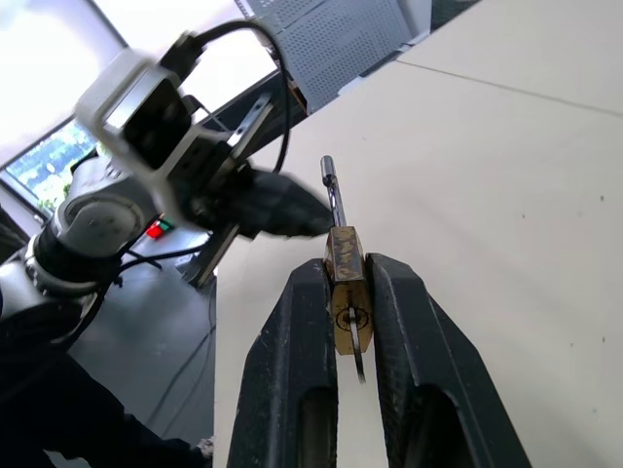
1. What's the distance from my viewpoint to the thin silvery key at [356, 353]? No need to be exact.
~9 centimetres
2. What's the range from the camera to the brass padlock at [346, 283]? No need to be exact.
~9 centimetres
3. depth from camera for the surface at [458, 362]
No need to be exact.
~6 centimetres
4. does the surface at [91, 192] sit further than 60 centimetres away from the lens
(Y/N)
N
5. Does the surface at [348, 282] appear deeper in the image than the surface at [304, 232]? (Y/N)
N
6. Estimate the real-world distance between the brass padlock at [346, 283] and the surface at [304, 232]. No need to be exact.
~13 centimetres
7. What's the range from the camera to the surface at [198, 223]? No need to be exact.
~23 centimetres
